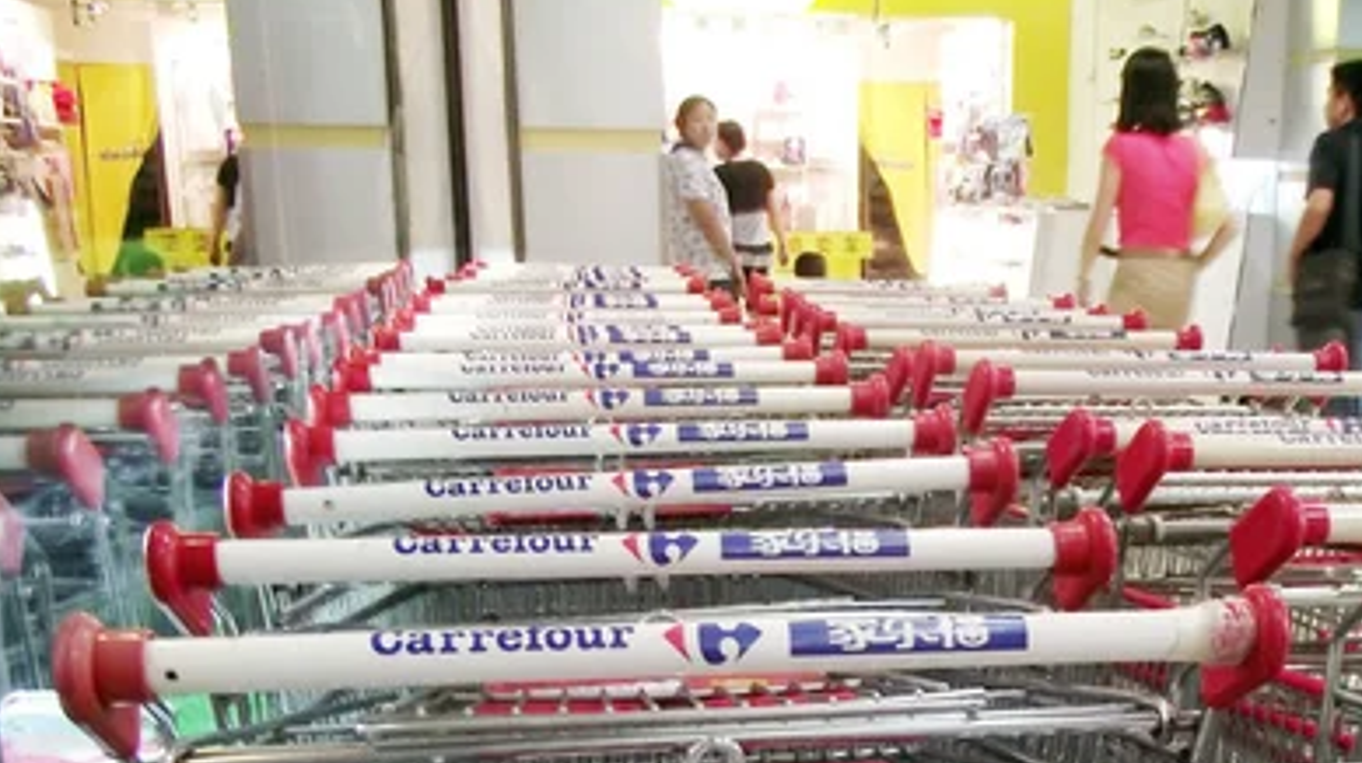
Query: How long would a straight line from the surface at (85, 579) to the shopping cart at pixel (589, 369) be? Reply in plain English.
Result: About 0.65 meters apart.
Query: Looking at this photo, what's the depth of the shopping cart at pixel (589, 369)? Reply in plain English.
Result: Around 2.79 meters.
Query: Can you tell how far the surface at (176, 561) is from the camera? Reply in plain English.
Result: Its depth is about 1.91 meters.
